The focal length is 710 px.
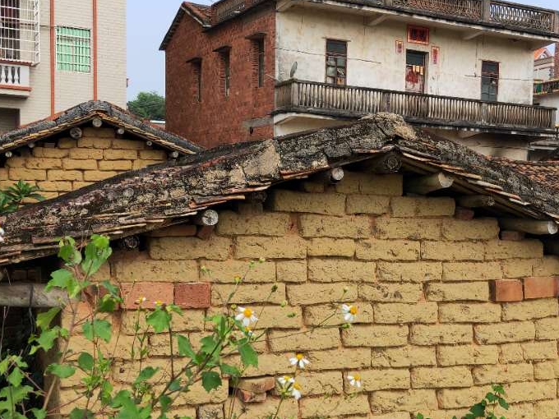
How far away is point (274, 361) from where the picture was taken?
4667 millimetres

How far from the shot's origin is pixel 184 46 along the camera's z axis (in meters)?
27.1

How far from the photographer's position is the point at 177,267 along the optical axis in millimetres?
4546

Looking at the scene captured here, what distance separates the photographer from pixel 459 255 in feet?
16.7

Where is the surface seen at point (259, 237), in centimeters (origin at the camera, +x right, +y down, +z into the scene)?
(-13, 18, 469)

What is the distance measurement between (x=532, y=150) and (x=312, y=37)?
905cm

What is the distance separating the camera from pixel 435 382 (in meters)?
5.00

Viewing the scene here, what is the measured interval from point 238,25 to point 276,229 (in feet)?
62.2

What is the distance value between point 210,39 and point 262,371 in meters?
21.4

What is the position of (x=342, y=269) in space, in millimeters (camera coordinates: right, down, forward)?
(434, 410, 4847)

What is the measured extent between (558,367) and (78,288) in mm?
4039

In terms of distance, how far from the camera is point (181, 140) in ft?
32.7

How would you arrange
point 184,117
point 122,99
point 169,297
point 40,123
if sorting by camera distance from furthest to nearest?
point 184,117, point 122,99, point 40,123, point 169,297

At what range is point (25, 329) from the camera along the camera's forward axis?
6.31m

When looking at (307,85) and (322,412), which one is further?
(307,85)

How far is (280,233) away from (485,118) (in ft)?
63.3

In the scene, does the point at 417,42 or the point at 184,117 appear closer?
the point at 417,42

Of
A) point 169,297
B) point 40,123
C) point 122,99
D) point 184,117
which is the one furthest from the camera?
point 184,117

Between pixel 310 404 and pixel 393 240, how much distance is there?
4.17 ft

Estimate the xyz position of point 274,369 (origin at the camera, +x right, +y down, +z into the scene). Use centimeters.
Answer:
(-3, 105, 466)

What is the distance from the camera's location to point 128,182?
457cm

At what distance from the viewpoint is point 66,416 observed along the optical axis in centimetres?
433

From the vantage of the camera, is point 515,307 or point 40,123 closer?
point 515,307
